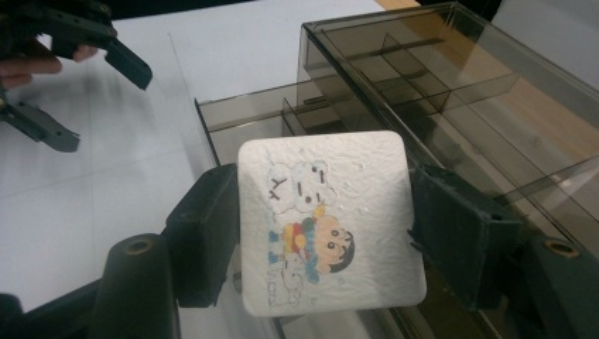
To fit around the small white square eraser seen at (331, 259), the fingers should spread 50 mm.
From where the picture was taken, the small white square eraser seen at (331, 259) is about 87 mm away.
